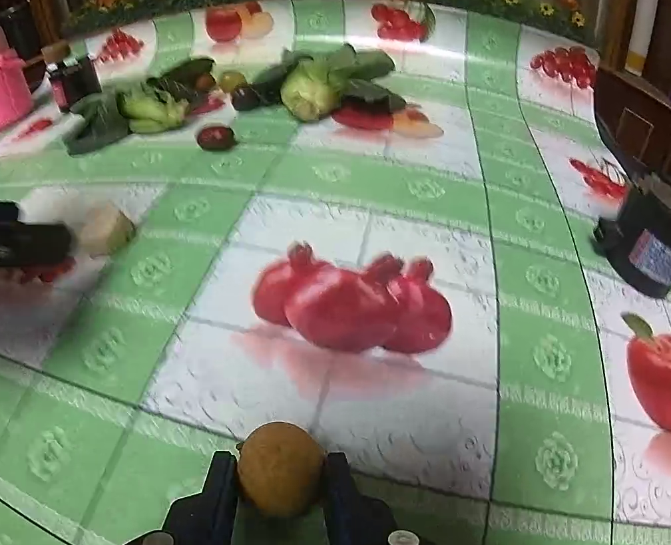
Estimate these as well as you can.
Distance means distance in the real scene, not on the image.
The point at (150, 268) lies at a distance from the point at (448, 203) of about 0.17 metres.
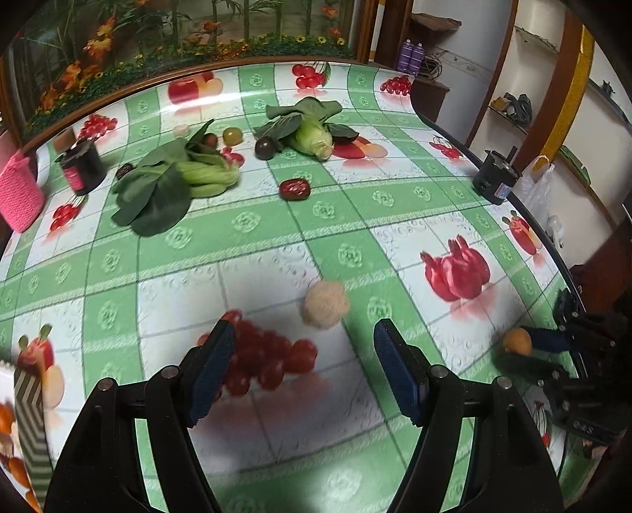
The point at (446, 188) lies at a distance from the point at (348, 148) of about 0.14 metres.
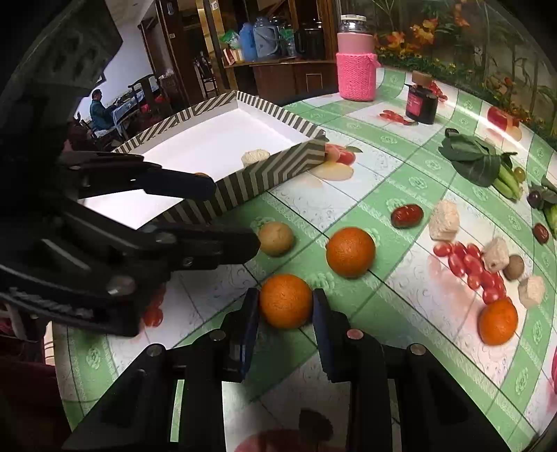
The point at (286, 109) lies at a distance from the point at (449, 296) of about 0.36 metres.
